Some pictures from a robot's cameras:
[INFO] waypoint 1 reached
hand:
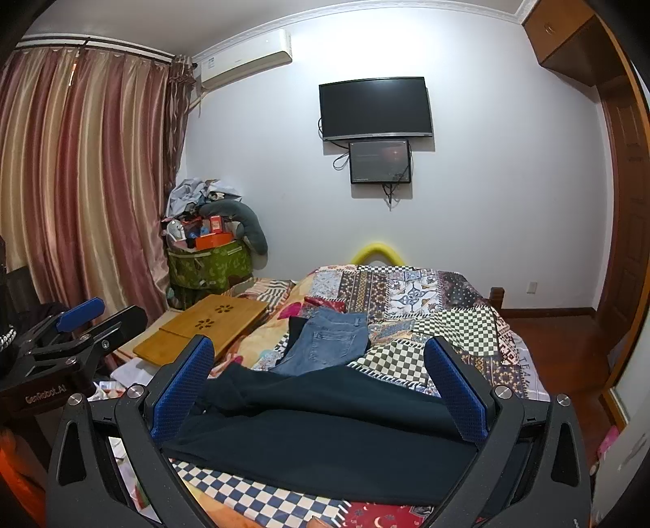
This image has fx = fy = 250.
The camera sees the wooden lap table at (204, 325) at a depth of 0.88 meters.
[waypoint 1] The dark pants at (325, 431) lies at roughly 0.32 meters from the camera.
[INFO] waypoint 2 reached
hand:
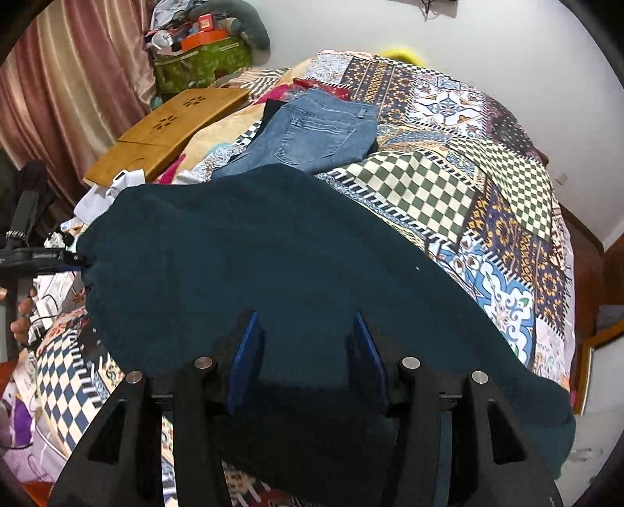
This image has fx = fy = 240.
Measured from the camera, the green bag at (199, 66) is 0.99 meters away.
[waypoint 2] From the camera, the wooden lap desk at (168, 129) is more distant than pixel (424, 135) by 0.19 meters.
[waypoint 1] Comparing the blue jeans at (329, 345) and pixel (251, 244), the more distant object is pixel (251, 244).
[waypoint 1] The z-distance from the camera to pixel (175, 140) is 1.78 meters.
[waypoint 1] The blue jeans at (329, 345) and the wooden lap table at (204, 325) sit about 0.51 meters from each other.
